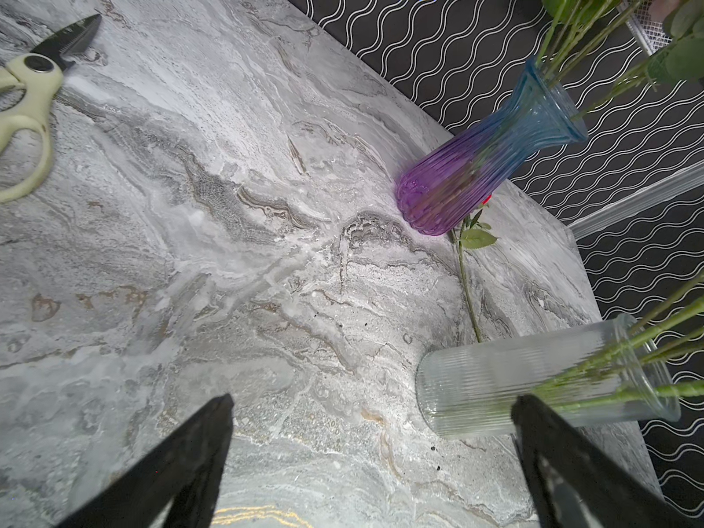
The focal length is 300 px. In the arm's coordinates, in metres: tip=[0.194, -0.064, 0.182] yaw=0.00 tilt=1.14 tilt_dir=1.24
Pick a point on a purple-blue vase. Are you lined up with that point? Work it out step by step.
Purple-blue vase: at (454, 178)
Going straight down, the gripper lands at: (233, 437)
Gap right in the image ~ 0.177 m
Gap up in the image ~ 0.258 m
Image right, in the arm's axes = (cos(yaw), sin(yaw)) = (cos(0.00), sin(0.00)) = (1.000, 0.000)
Image up, in the arm's axes = (-sin(yaw), cos(yaw)) = (0.000, 1.000)
Move = gap right * image right + gap up * image up = 0.177 * (1.000, 0.000) + 0.258 * (0.000, 1.000) = (0.177, 0.258) m
New position = tip + move = (0.194, -0.064) + (0.177, 0.258) = (0.371, 0.194) m
Distance to move = sqrt(0.177**2 + 0.258**2) = 0.313 m
Lined up (within 0.02 m)? 0.313 >= 0.02, so no
